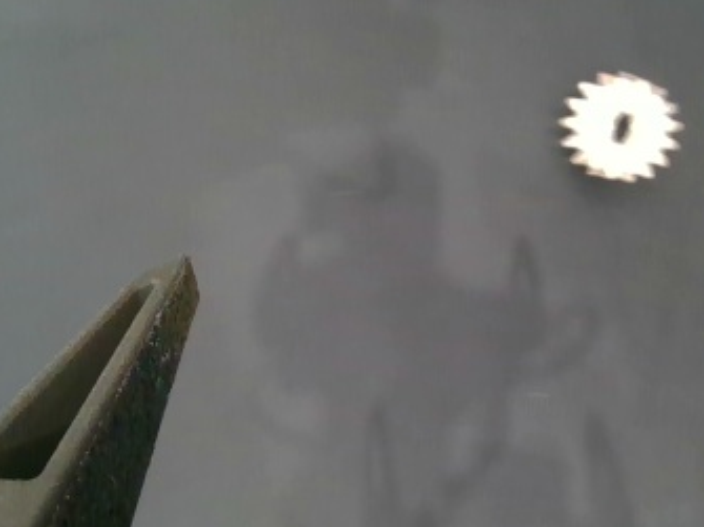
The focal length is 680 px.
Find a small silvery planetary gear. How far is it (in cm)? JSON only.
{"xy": [620, 124], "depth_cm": 28.6}
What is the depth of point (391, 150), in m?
0.302
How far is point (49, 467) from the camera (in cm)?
7.8
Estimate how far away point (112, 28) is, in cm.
28.5
